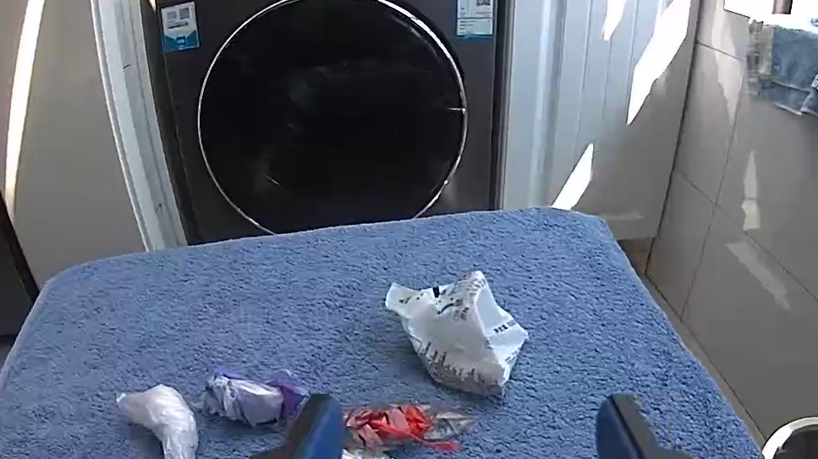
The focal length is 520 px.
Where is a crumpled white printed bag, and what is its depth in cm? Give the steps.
Position in the image: (463, 332)
Opposite edges: (420, 358), (496, 301)
Size in the image = √((496 − 420)² + (358 − 301)²) = 95 px
Physical size ≈ 6.6 cm
Distance = focal length × physical size / size in the image = 520 × 6.6 / 95 = 36.1 cm
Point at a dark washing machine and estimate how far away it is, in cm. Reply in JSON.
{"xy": [325, 95], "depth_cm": 82.3}
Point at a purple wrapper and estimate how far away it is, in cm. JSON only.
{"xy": [249, 397], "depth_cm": 29.9}
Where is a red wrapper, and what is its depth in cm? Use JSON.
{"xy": [398, 424], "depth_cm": 29.4}
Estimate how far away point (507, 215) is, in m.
0.538
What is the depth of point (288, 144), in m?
0.855
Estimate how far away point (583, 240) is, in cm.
50.5
